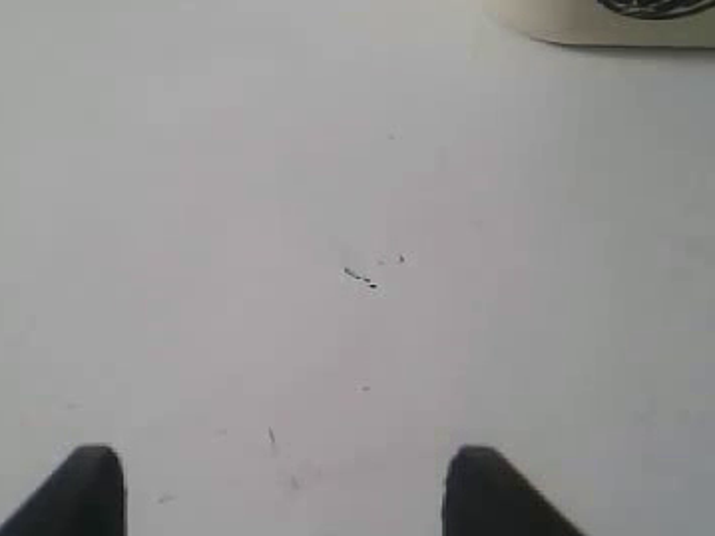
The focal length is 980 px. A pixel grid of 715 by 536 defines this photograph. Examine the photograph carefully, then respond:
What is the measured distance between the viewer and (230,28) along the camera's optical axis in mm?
448

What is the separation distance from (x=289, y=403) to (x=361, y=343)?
0.032 metres

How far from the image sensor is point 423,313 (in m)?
0.319

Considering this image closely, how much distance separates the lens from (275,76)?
1.373ft

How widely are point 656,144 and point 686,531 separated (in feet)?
0.545

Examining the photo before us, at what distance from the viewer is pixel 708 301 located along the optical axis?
1.058ft

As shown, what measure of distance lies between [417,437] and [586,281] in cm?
8.4

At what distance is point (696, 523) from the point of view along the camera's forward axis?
0.872 feet

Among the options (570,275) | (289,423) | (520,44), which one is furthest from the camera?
(520,44)

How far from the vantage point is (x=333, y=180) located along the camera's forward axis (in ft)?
1.204

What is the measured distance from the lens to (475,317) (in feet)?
1.043

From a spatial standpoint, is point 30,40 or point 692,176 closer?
point 692,176

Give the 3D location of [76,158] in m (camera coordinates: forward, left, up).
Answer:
(0.378, 0.111, 0.043)

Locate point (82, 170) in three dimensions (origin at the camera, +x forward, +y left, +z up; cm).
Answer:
(37.3, 10.7, 3.8)

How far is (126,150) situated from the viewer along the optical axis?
38.2 centimetres

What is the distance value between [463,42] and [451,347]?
0.178 m

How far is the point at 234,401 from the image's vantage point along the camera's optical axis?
0.293 metres

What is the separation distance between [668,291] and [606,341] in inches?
1.23

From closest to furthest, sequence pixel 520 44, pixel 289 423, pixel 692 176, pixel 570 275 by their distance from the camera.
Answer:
pixel 289 423 → pixel 570 275 → pixel 692 176 → pixel 520 44

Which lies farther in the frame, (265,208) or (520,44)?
(520,44)

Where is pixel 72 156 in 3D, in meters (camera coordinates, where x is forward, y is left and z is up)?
(0.379, 0.113, 0.044)

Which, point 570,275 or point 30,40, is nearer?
point 570,275

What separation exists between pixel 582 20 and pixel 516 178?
0.286 ft
